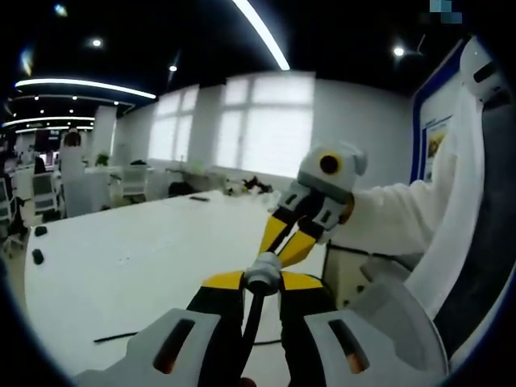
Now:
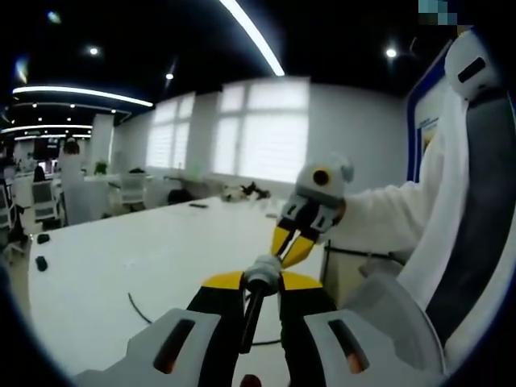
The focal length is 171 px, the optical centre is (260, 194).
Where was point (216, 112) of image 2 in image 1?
[220, 105]
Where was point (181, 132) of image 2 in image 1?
[184, 125]
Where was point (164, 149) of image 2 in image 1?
[166, 142]
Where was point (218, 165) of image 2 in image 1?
[221, 159]
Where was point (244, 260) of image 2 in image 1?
[244, 258]
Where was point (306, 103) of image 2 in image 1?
[311, 98]
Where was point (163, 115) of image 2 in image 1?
[166, 108]
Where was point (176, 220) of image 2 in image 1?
[176, 213]
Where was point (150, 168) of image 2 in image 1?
[152, 160]
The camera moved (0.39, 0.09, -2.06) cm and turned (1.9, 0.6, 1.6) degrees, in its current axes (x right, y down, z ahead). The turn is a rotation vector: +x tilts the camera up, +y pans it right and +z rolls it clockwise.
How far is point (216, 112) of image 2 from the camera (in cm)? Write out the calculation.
In image 1: (220, 105)
Lens distortion: too large to triangulate
Depth by eye ≈ 270.7 cm
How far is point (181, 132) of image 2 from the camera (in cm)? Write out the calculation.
In image 1: (184, 125)
Lens distortion: too large to triangulate
Depth by eye ≈ 302.3 cm
